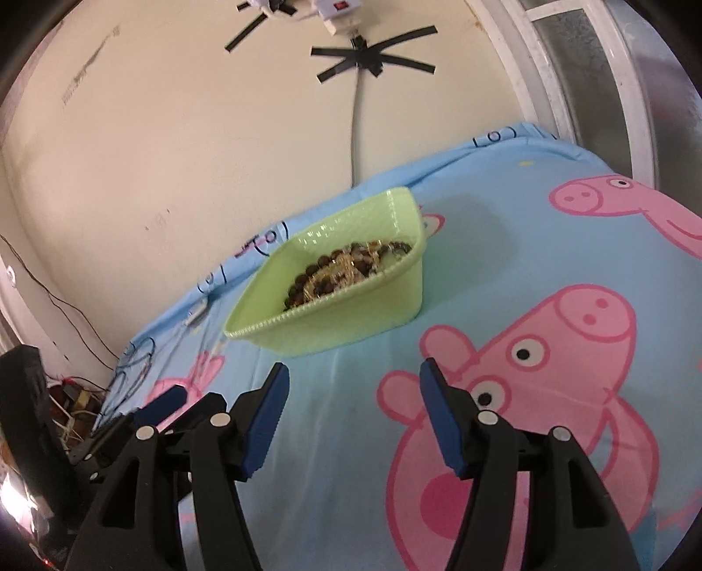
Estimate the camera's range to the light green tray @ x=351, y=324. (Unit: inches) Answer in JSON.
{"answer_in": 7.0}

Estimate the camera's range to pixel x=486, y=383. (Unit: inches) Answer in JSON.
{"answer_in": 4.8}

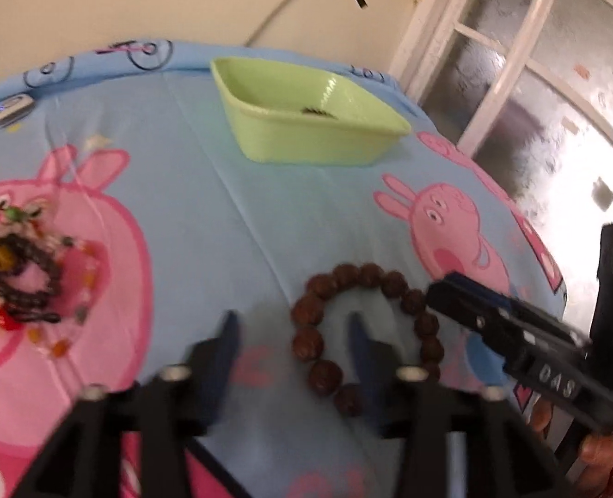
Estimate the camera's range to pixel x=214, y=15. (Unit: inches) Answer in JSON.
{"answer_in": 12.4}

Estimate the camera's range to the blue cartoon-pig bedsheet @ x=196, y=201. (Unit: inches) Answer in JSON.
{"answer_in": 6.8}

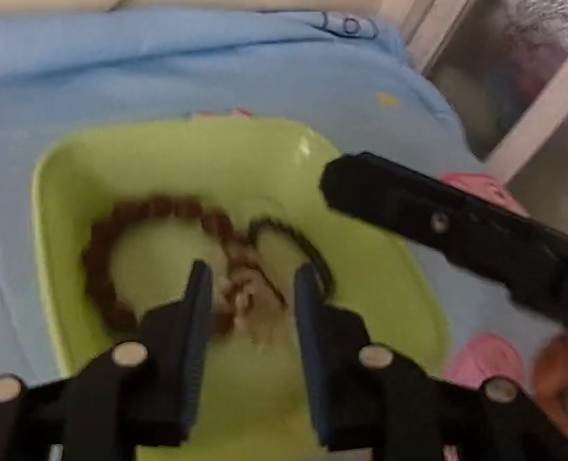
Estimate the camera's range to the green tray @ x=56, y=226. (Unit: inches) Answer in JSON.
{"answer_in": 6.5}

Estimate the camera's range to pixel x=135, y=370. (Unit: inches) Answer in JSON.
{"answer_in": 2.9}

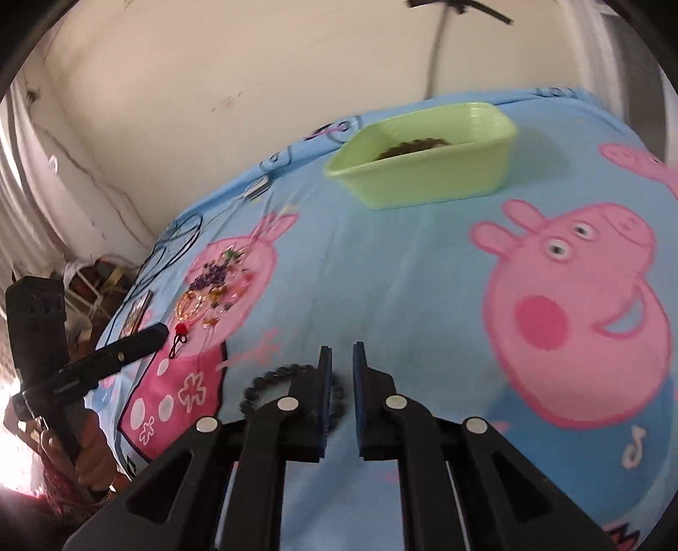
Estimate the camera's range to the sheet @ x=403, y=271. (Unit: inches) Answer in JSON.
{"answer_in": 6.8}

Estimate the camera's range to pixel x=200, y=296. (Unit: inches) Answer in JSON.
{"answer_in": 11.4}

